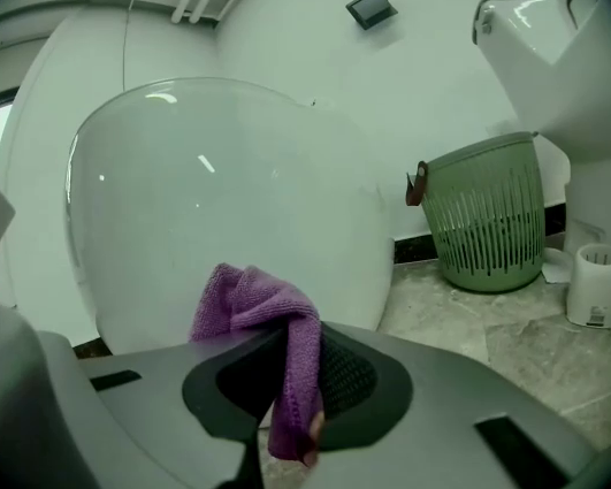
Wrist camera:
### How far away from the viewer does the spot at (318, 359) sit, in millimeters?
roughly 92 millimeters

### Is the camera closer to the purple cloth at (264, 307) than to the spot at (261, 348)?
nope

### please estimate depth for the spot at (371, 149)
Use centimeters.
roughly 63.3 centimeters

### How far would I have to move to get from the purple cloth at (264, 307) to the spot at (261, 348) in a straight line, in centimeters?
roughly 2.5 centimeters

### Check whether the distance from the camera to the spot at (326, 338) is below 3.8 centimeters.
nope

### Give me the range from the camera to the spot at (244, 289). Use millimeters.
roughly 109 millimeters

